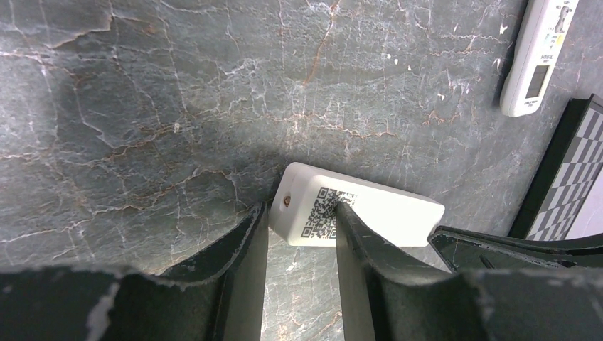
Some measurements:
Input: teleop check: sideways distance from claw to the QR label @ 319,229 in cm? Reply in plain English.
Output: The horizontal offset in the image from the tool tip to the QR label @ 319,229 is 0.8 cm to the right.
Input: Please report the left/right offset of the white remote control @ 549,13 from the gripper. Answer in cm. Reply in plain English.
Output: To line the gripper up with the white remote control @ 549,13, it needs to move 17.5 cm to the right.
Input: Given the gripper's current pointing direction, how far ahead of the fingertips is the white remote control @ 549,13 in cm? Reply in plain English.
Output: In the gripper's forward direction, the gap from the tips to the white remote control @ 549,13 measures 14.2 cm.
